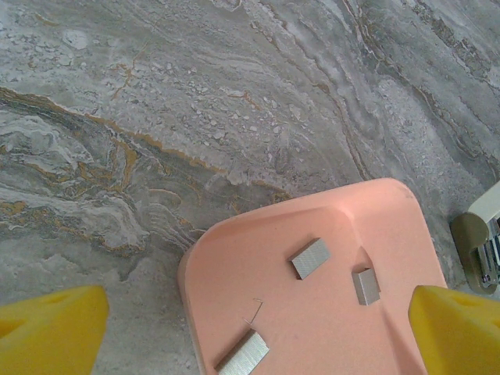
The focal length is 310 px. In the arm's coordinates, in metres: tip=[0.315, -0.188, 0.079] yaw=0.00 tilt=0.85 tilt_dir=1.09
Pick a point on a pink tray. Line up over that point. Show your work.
Pink tray: pixel (233, 258)
Going straight down, the gripper lands at: (199, 293)
Gap right in the image ~ 0.017 m
Gap up in the image ~ 0.017 m
Image right, in the arm's axes = (cos(yaw), sin(yaw)) = (cos(0.00), sin(0.00)) = (1.000, 0.000)
Image up, in the arm's axes = (-sin(yaw), cos(yaw)) = (0.000, 1.000)
Move = gap right * image right + gap up * image up = 0.017 * (1.000, 0.000) + 0.017 * (0.000, 1.000) = (0.017, 0.017) m
New position = tip + move = (0.315, -0.188) + (0.017, 0.017) = (0.332, -0.171) m
Distance to move = sqrt(0.017**2 + 0.017**2) = 0.024 m
Already lined up (within 0.02 m)? 0.024 >= 0.02, so no
